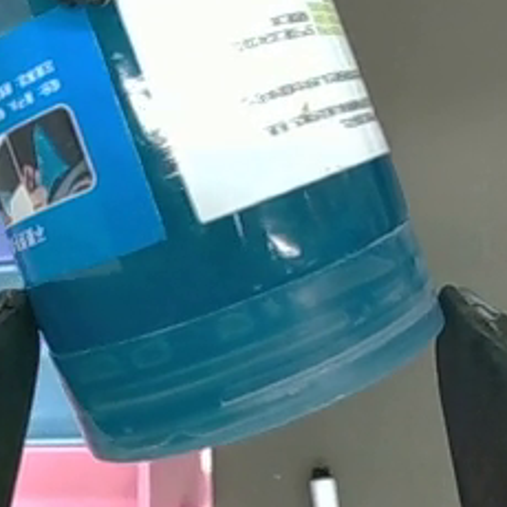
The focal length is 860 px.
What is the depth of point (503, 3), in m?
0.400
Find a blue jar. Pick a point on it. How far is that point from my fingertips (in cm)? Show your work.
Where the fingertips would meet: at (232, 310), depth ≈ 14.9 cm
Blue jar: at (179, 137), depth ≈ 11.5 cm
Forward = object depth - fingertip depth = 11.5 - 14.9 = -3.4 cm
Right of the fingertips ≈ -0.7 cm
Down from the fingertips ≈ -2.7 cm
Distance = √(forward² + right² + down²) = √((-3.4)² + (-0.7)² + (-2.7)²) = 4.4 cm
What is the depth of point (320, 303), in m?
0.118
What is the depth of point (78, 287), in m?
0.123
